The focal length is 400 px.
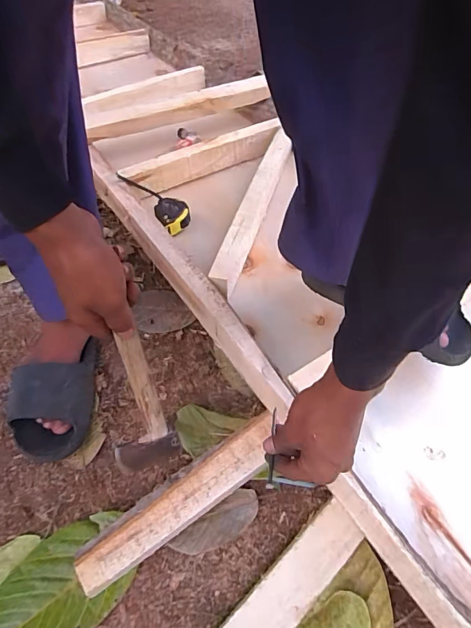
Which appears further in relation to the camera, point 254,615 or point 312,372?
point 312,372

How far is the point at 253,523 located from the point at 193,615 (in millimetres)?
121

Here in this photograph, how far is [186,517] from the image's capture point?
1.585ft

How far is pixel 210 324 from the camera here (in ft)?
2.04

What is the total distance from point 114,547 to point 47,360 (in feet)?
0.95

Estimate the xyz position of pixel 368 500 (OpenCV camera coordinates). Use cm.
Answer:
(14.6, 20.5, 44.4)

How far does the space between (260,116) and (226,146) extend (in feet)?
0.68

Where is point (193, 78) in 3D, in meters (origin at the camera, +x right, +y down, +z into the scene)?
(-0.120, -0.673, 1.152)

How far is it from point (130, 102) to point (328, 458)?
102.6cm

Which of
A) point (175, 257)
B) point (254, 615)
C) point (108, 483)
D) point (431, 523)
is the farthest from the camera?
point (175, 257)

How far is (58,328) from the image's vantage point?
0.63 meters

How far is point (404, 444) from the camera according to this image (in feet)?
1.77

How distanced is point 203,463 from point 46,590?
0.746 feet

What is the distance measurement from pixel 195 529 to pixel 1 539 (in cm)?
24.6

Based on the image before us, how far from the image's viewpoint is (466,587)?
17.53 inches

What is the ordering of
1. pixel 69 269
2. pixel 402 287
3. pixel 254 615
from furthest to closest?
pixel 254 615, pixel 69 269, pixel 402 287

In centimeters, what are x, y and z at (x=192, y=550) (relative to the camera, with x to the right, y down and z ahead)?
(-5.3, 29.2, 49.9)

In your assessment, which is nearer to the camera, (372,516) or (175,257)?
(372,516)

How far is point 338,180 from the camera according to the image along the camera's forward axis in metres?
0.39

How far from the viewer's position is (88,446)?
0.58 m

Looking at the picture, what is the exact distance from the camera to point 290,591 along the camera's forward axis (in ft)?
1.47

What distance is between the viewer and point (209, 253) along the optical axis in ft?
2.65
